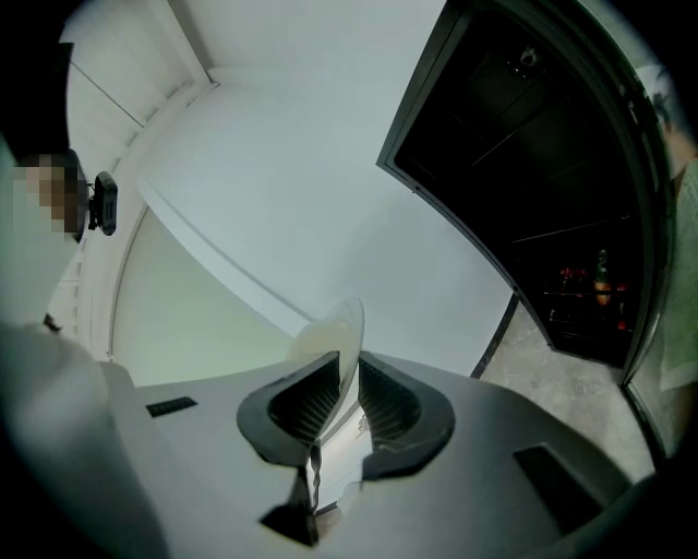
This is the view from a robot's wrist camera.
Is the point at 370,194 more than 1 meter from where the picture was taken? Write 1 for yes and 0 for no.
0
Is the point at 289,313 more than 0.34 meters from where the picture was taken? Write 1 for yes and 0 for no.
1
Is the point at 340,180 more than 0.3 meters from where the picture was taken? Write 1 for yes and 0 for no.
1
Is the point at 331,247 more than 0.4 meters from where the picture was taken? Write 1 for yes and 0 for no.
1
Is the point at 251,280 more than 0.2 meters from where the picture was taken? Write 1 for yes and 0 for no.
1
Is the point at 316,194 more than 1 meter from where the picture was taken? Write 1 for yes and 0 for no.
0
